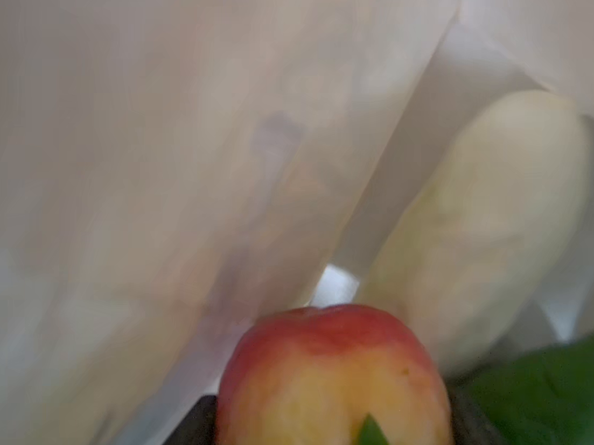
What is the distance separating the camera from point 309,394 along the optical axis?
0.073 meters

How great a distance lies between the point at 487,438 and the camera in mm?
71

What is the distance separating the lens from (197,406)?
91 mm

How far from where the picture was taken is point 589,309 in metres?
0.130

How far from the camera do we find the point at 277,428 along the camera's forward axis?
0.236ft

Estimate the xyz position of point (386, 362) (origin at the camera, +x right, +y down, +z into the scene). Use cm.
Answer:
(2.0, 2.8, 7.8)

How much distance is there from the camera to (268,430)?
7.3cm

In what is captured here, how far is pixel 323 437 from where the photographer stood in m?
0.070

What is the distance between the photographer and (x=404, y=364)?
3.14 inches

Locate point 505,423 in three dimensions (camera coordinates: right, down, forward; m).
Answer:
(0.060, 0.053, 0.099)

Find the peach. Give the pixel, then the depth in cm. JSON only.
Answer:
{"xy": [321, 368], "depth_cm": 7.5}
